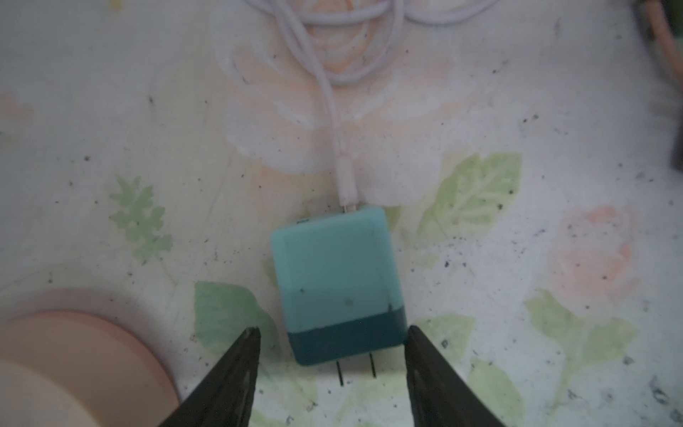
Let me check the distance from the spot at pixel [566, 66] to the spot at pixel [417, 68]. Measure in cm. -> 6.5 centimetres
What depth does the camera see the spot at pixel [243, 279] at (cm)? -> 10.4 centimetres
Now find how far the spot at pixel [214, 294] is from the spot at pixel [556, 151]. Measure in cm. -> 16.0 centimetres
How far does the spot at pixel [556, 151] lie from the point of view of this shot (cm)? -> 10.5 centimetres
Compute the depth of the spot at pixel [516, 49] in camera coordinates. Measure in cm. -> 10.3 centimetres
What is the depth value of the spot at pixel [241, 147] (cm)? -> 10.2 centimetres
How far from the spot at pixel [241, 147] is the spot at pixel [516, 49] (cm)? -> 12.4 centimetres
How far off is the spot at pixel [214, 294] from whoever took this picture (cm)? -> 10.4 centimetres
